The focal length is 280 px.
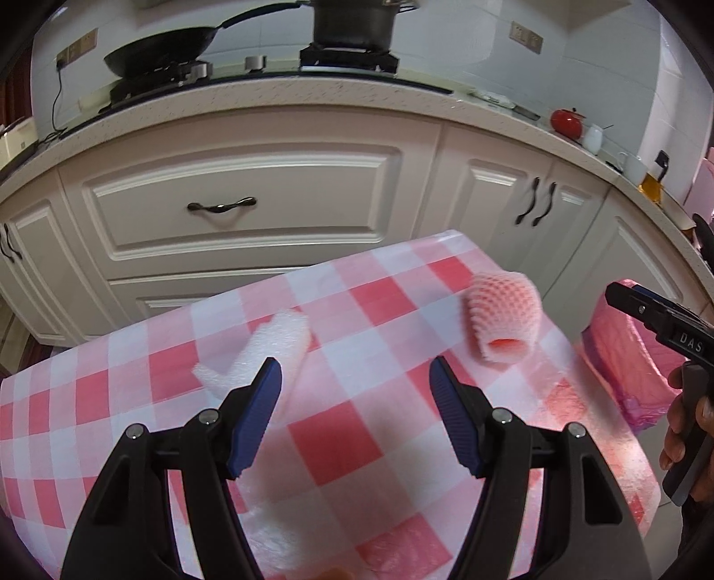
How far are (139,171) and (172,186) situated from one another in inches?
2.97

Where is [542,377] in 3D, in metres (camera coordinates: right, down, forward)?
(0.211, 0.095, 0.248)

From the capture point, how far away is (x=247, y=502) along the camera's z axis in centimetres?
14.9

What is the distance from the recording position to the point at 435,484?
6.80 inches

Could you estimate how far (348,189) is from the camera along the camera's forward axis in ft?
1.48

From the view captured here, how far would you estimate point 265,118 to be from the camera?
32.6cm

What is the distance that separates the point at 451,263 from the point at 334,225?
0.788ft

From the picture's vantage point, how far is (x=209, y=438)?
0.213 feet

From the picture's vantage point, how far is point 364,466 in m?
0.18

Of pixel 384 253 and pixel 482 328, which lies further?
pixel 384 253

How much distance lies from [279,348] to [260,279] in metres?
0.40

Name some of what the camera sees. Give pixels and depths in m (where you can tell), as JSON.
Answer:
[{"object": "pink foam fruit net", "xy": [502, 317]}, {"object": "red-and-white checked cloth", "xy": [339, 442], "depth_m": 0.193}, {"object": "white foam wrap", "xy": [263, 353]}]

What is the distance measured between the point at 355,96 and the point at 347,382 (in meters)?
0.36

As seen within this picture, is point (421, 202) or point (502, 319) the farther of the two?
point (421, 202)

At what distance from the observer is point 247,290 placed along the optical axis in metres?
0.29

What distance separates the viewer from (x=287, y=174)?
409 mm

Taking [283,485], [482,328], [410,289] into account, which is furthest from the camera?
[410,289]

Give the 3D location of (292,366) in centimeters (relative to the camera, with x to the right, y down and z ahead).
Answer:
(-4.6, 5.3, 19.3)
